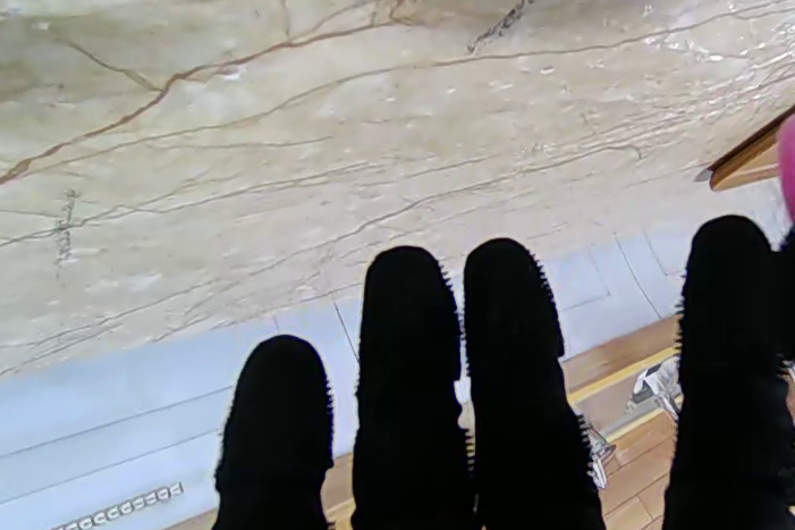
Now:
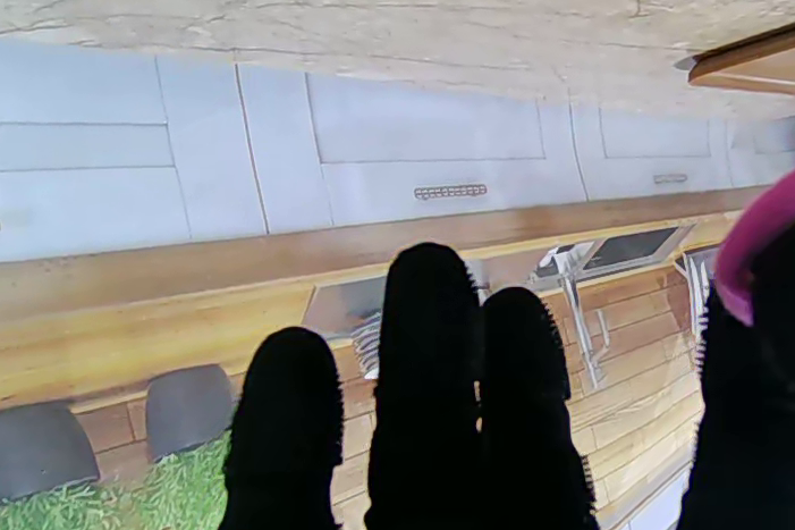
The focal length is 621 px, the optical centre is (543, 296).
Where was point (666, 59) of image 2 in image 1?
[684, 179]
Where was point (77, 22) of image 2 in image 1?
[216, 311]
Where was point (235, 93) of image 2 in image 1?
[338, 325]
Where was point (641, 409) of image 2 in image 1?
hidden
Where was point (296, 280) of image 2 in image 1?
hidden
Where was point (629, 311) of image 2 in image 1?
hidden
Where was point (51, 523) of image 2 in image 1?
out of view
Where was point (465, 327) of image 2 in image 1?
on the gripper
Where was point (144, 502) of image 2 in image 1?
out of view
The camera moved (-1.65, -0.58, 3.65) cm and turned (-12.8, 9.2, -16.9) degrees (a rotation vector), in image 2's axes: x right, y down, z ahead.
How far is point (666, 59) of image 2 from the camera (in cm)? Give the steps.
Same point in image 1: (684, 179)
Lens distortion: small
Without the rotation = (684, 179) rotated by (12.8, -9.2, 16.9) degrees = (638, 68)
Parallax in x = 638 - 666 = -28 px
Pixels from centre = 638 - 543 = 95 px
Depth = (focal length × move right - pixels from centre × move ahead) / parallax = (621 × (-1.65) - 95 × 3.65) / (-28) = (-1024.65 - 346.75) / (-28) = -1371.4 / (-28) = 49.0 cm
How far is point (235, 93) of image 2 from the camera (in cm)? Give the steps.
Same point in image 1: (338, 325)
Lens distortion: small
Without the rotation = (338, 325) rotated by (12.8, -9.2, 16.9) degrees = (236, 101)
Parallax in y = 101 - 93 = 8 px, too small to triangulate
Depth by eye ≈ 42.5 cm
